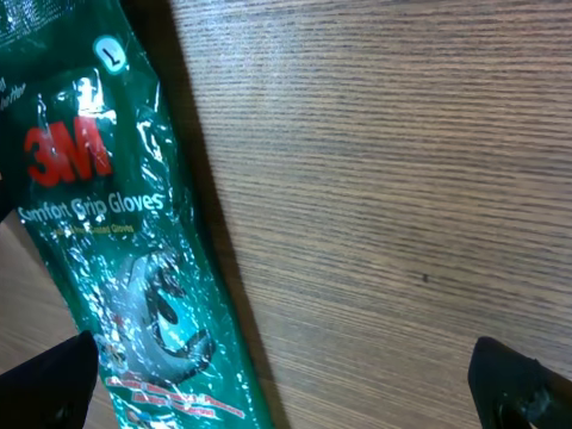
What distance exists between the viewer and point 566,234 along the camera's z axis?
124mm

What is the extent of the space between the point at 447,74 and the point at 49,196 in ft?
0.65

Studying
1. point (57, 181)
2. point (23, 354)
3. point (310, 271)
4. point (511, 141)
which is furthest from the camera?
point (23, 354)

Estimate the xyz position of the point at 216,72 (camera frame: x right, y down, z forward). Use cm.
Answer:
(-2.8, -5.7, 15.3)

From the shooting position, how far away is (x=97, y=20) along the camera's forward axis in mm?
152

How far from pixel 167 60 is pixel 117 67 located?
0.02m

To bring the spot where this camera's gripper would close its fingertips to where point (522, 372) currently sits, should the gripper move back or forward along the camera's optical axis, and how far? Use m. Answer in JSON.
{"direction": "back", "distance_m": 0.020}

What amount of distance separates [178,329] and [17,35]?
0.16 metres

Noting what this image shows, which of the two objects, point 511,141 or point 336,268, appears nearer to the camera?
point 511,141

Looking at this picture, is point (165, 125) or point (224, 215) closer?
point (165, 125)

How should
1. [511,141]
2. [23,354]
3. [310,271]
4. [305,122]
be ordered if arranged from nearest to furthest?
[511,141], [305,122], [310,271], [23,354]

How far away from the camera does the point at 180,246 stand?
18.1 centimetres

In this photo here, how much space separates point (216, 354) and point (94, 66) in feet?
0.49

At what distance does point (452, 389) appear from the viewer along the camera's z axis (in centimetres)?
16.6

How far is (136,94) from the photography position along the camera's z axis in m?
0.16

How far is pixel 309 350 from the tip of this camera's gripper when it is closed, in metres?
0.10

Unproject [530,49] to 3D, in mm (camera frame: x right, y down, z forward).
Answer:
(70, -47, 109)

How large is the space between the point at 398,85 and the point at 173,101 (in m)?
0.10

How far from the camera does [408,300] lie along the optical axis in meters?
0.16

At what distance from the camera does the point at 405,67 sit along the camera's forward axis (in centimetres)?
12.5

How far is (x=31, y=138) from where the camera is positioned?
0.19 metres

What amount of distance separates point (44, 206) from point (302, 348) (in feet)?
0.52

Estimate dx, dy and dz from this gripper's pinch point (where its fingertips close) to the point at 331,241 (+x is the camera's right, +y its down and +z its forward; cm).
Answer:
(2.0, -2.3, 6.7)

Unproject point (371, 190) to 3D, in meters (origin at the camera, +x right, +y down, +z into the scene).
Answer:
(0.032, -0.009, 0.146)

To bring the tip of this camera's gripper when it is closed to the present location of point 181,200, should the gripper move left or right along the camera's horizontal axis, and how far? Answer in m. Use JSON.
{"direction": "left", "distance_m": 0.046}

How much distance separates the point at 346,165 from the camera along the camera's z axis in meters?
0.15

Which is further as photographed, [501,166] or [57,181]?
[57,181]
